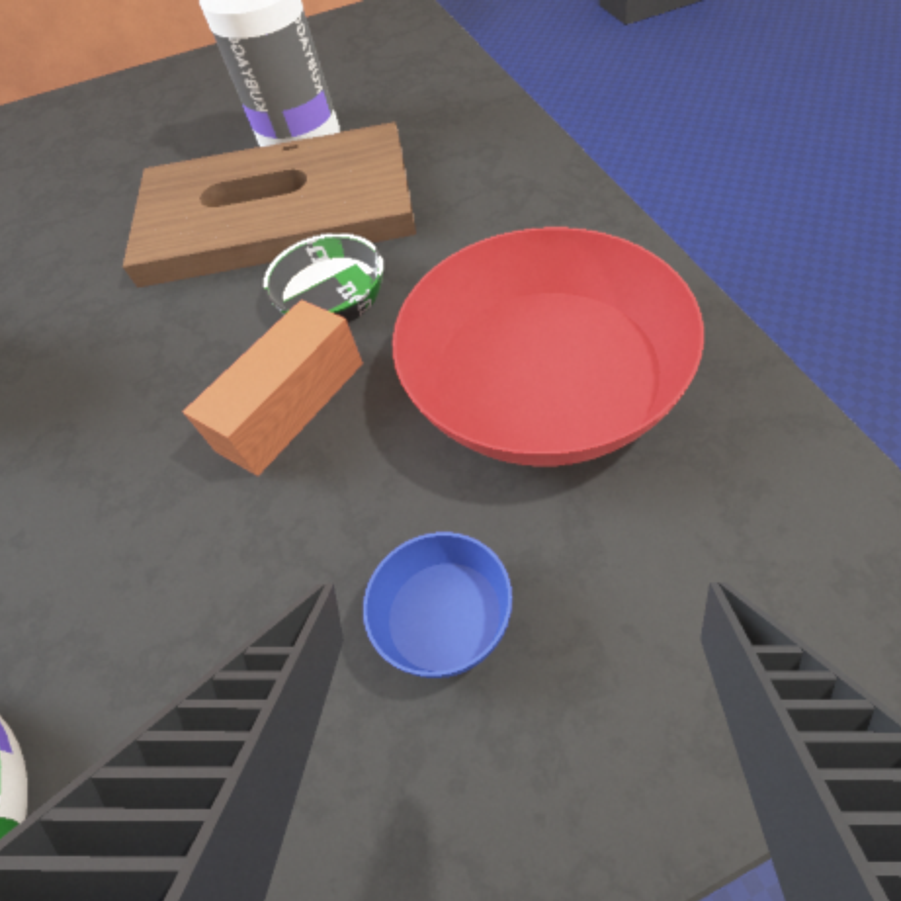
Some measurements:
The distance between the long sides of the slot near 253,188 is 3 centimetres.
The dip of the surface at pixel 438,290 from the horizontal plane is 70 degrees.
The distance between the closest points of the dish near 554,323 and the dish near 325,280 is 4 centimetres.
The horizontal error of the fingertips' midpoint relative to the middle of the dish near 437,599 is 6 centimetres.
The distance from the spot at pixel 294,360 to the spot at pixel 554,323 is 13 centimetres.
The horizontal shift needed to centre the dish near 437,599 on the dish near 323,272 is 21 centimetres.
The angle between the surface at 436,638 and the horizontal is 0 degrees.
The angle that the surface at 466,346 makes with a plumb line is 90 degrees.
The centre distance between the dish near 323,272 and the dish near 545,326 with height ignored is 14 centimetres.
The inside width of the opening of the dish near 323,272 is 6 centimetres.
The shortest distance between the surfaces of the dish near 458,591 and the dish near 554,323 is 4 centimetres.
